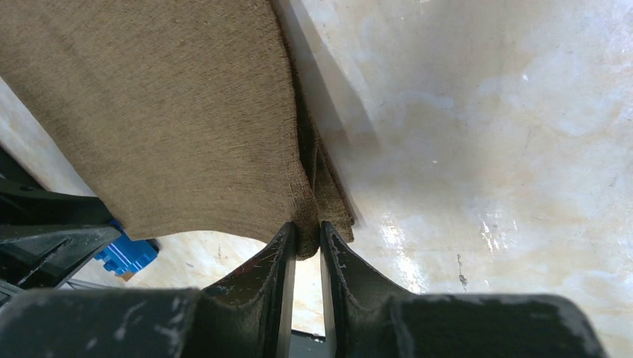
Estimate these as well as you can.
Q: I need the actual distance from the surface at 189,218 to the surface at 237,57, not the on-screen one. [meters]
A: 0.147 meters
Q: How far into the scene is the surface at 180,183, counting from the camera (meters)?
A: 0.228 meters
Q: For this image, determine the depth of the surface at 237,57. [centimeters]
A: 14.4 centimeters
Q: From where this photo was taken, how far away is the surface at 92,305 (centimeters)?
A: 3.2 centimeters
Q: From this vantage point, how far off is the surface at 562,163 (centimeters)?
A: 11.0 centimeters
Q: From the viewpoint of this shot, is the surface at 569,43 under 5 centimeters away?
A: No
